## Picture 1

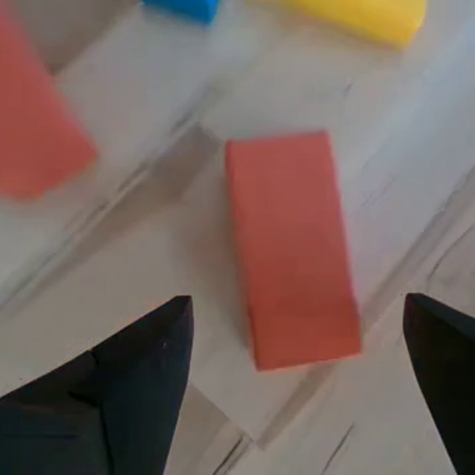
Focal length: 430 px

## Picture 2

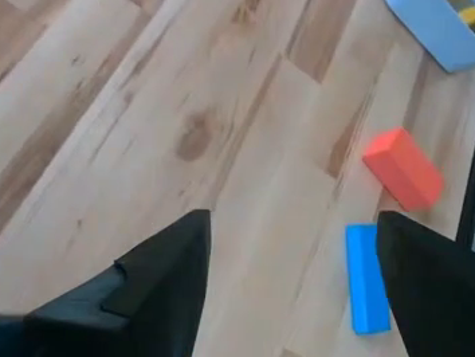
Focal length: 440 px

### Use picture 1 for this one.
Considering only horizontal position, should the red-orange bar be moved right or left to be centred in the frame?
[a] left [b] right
b

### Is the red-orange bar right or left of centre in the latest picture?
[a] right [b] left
a

